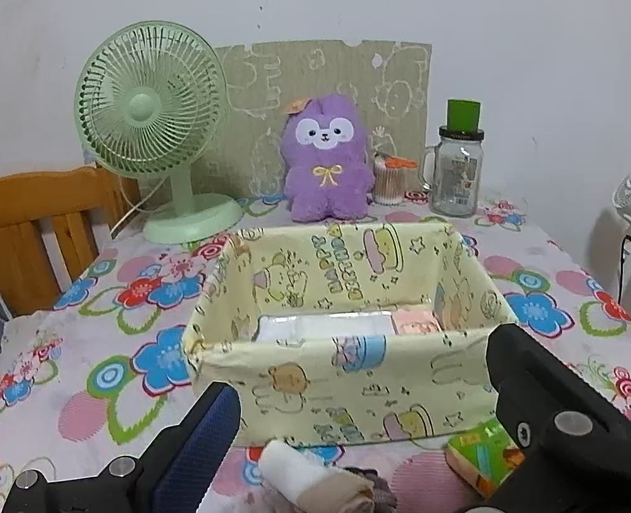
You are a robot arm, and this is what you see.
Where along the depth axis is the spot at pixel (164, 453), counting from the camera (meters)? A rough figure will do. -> 0.08m, roughly.
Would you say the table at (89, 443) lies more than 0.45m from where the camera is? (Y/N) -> N.
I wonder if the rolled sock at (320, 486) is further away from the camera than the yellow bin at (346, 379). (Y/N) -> N.
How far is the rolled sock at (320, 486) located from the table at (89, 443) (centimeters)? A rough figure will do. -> ~21cm
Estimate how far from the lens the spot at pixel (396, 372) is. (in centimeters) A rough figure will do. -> Approximately 20cm.
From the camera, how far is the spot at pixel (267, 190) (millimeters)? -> I'd say 720mm.
